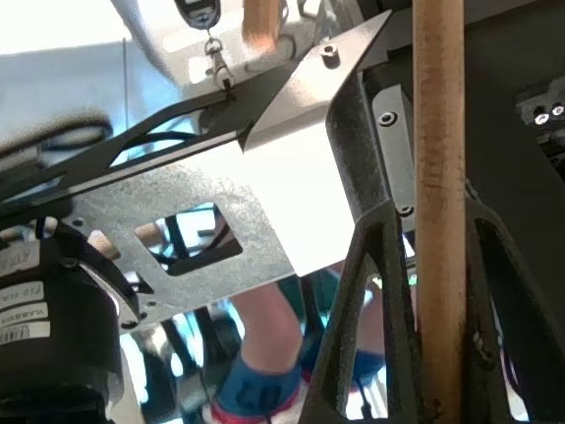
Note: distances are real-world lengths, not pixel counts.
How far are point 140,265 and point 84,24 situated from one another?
2.523 ft

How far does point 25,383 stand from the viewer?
361 millimetres

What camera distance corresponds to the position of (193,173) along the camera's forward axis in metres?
0.386

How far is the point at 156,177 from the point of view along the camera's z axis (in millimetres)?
384

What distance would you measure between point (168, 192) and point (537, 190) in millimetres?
216

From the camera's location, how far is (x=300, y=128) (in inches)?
14.53

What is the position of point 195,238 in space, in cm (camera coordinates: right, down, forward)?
(-5.8, 1.8, 43.8)

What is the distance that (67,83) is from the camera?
1214mm

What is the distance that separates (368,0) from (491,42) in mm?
125

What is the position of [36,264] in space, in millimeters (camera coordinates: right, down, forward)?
(-142, 31, 388)

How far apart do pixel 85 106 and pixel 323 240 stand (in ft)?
3.184

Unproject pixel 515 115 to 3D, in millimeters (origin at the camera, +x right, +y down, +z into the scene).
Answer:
(120, -50, 321)

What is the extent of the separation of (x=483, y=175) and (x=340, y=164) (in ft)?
0.354

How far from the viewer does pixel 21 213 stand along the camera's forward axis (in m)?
0.385

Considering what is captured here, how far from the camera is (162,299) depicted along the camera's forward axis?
0.466 m

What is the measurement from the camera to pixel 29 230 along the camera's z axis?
0.394 metres

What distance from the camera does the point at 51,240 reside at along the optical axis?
1.287 ft

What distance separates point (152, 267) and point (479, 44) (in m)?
0.253
